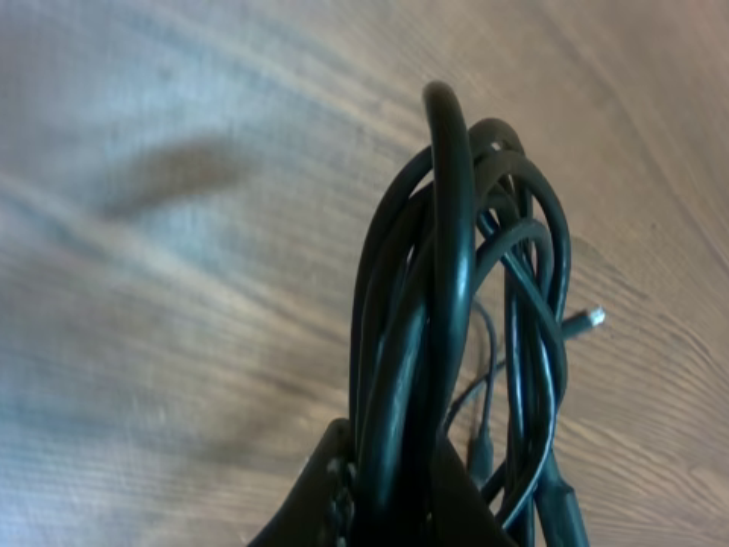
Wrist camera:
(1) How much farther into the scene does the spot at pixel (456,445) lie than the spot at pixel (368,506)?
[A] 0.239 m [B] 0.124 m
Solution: A
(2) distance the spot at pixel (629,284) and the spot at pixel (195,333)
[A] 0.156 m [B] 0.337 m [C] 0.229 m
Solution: B
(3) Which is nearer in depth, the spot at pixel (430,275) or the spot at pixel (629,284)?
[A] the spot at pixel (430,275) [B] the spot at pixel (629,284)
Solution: A
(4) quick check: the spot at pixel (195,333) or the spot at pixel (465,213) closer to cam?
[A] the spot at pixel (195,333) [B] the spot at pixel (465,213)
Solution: B
